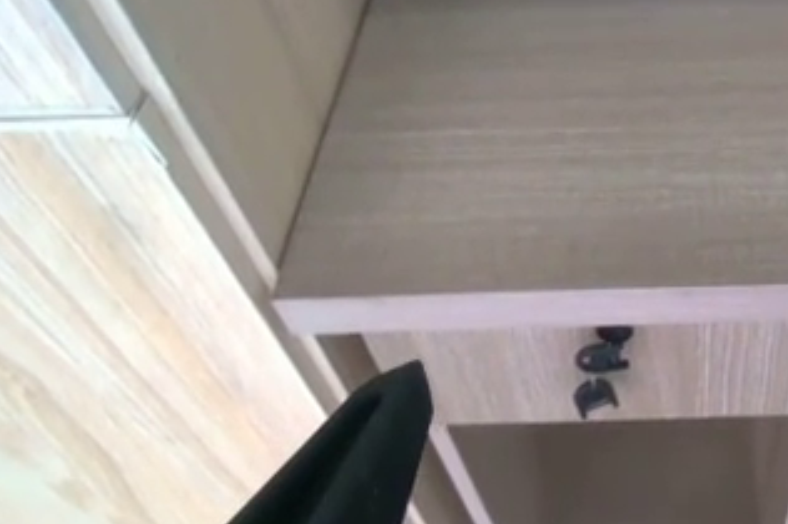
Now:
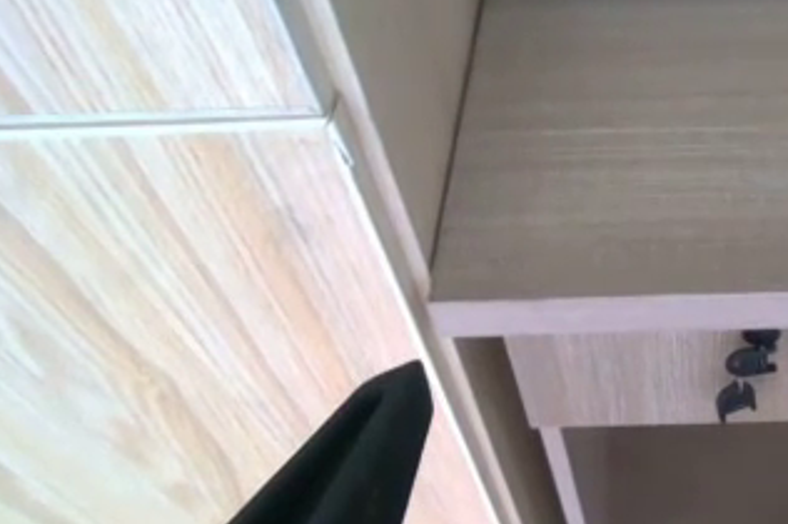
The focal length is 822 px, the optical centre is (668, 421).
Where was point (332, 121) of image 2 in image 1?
[137, 119]
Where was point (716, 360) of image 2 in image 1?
[569, 357]
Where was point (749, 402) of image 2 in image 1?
[609, 399]
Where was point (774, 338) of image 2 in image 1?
[626, 334]
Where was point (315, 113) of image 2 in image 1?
[116, 112]
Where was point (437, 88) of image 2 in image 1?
[293, 90]
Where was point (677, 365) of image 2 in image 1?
[538, 362]
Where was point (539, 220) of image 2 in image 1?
[392, 219]
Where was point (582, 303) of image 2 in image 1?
[423, 300]
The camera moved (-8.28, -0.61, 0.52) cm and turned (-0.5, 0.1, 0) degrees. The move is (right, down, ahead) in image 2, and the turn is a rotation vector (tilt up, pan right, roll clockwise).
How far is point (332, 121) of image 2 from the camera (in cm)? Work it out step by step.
In image 1: (137, 119)
Lens distortion: too large to triangulate
Depth by eye ≈ 32.2 cm
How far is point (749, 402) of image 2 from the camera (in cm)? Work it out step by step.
In image 1: (609, 399)
Lens distortion: small
Without the rotation = (609, 399) rotated by (0.5, -0.1, 0) degrees = (608, 392)
Parallax in x = 608 - 749 = -141 px
Pixels from centre = 608 - 668 = -60 px
Depth = (focal length · move right - pixels from centre · move ahead) / parallax = (822 · (-8.28) - (-60) · 0.52) / (-141) = (-6806.16 - (-31.2)) / (-141) = -6774.96 / (-141) = 48.0 cm
